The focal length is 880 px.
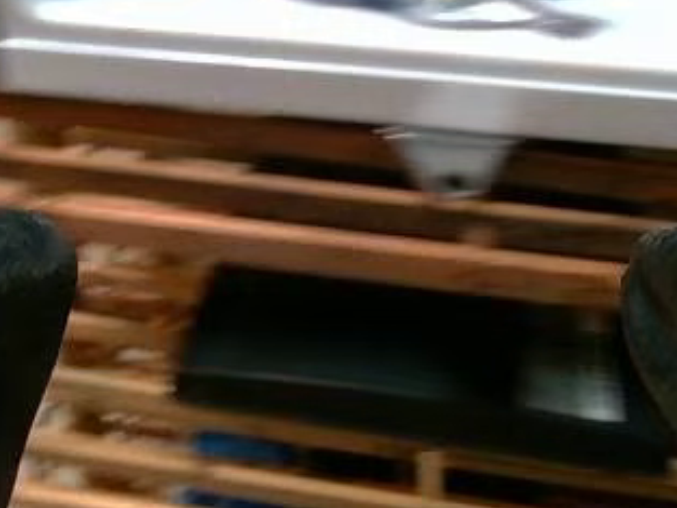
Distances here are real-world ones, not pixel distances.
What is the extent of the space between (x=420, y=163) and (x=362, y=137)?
27mm

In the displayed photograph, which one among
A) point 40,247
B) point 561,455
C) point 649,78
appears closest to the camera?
point 40,247

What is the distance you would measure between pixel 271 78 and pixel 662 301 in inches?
9.36

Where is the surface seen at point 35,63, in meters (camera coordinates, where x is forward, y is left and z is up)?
(0.323, 0.116, 0.073)

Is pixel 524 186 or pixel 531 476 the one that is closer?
pixel 524 186

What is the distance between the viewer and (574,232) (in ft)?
0.976

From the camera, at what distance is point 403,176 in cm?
33.9

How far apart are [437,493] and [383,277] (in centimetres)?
17.7

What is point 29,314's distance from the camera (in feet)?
0.277

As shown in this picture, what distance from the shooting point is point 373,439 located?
1.423ft

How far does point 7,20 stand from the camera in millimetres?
319

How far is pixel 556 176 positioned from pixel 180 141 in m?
0.147

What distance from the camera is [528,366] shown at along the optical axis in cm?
43.1

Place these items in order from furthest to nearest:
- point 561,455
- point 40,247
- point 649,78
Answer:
point 561,455, point 649,78, point 40,247

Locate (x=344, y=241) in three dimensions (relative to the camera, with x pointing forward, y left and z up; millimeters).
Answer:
(284, -2, 5)

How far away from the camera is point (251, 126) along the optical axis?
13.34 inches

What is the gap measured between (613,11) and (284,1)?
0.419ft

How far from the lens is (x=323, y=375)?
42.5 centimetres

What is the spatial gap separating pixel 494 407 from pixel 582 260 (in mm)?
136

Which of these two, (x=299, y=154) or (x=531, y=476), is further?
(x=531, y=476)

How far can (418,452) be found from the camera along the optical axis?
0.434 meters

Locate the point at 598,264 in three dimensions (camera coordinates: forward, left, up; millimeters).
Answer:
(282, -82, -3)
